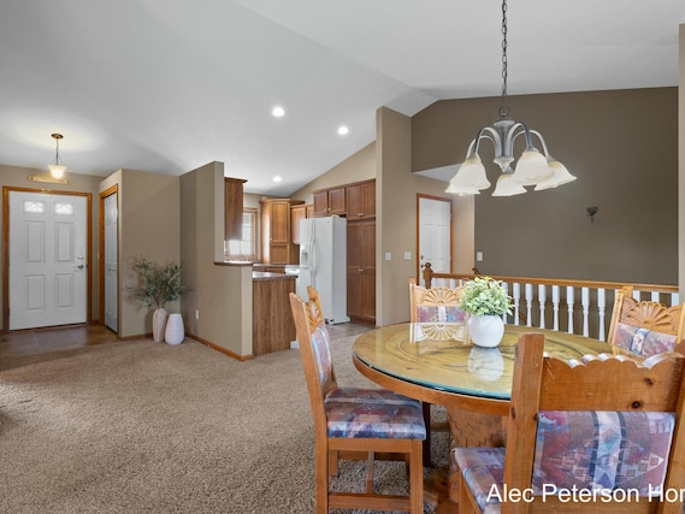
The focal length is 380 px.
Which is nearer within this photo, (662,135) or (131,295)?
(662,135)

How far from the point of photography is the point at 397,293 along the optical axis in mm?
5357

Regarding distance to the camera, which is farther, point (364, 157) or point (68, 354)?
point (364, 157)

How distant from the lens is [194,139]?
16.3ft

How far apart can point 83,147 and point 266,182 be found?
2.83m

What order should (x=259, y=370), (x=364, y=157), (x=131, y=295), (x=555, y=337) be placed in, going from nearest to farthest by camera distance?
(x=555, y=337), (x=259, y=370), (x=131, y=295), (x=364, y=157)

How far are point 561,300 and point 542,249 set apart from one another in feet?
2.14

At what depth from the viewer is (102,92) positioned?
3992mm

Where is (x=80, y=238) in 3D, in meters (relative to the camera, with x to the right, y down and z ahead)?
(-3.86, -0.27, 5.72)

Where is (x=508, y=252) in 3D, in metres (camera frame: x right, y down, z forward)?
(2.17, -0.06, 4.86)

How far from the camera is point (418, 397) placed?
131cm

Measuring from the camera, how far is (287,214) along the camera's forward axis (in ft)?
23.9

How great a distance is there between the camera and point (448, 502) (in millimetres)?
1694

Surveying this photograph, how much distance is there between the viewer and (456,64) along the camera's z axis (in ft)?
12.8

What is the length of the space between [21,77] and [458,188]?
4224 mm

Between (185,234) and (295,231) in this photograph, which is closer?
(185,234)

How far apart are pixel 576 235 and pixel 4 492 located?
5187 mm

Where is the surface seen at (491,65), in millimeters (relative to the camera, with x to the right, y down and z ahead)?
(1518, -1941, 3799)

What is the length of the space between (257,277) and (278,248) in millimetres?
3152

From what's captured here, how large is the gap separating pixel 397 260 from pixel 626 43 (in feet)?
11.0

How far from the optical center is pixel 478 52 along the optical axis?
3525 millimetres

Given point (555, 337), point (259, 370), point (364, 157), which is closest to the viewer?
point (555, 337)

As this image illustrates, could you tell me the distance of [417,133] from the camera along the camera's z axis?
555 centimetres
